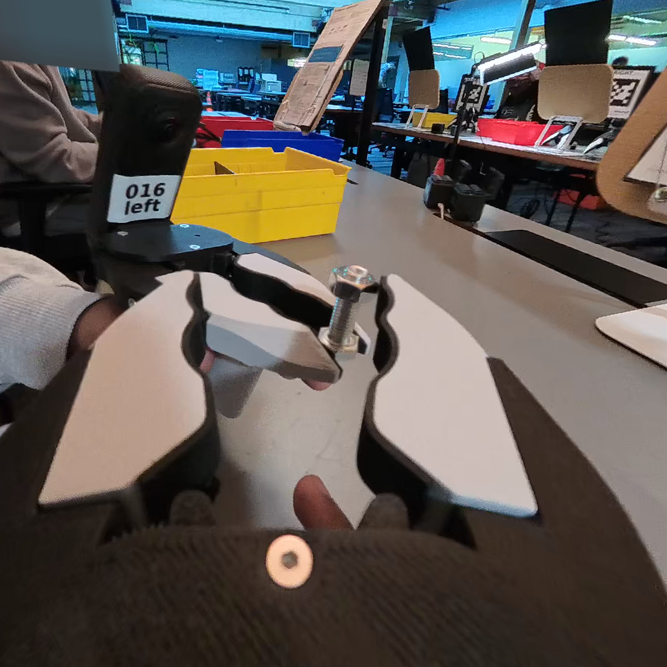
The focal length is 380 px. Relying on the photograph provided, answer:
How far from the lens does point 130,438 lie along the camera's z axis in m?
0.07

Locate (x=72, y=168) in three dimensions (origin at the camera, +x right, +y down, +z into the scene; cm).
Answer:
(-61.8, -39.4, 80.8)

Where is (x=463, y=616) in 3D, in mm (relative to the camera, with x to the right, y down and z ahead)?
(15, 33, 52)

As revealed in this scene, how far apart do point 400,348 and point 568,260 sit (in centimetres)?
60.9

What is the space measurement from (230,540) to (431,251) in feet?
1.88

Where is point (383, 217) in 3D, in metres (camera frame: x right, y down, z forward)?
(0.091, -0.222, 0.715)

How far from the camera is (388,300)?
117 mm

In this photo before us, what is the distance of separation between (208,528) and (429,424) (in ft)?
0.14

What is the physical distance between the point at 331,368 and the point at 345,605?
0.10 meters

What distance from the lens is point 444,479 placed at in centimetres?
7.0

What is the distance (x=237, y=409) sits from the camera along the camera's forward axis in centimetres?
17.7

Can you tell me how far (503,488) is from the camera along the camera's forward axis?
0.07 m

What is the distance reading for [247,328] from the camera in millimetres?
151

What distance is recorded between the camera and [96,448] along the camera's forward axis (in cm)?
6.7

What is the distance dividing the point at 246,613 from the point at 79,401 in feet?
0.17

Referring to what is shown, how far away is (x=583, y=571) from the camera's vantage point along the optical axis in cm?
6.2

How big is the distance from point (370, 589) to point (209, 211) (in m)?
0.49

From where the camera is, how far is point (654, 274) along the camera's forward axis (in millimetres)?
584
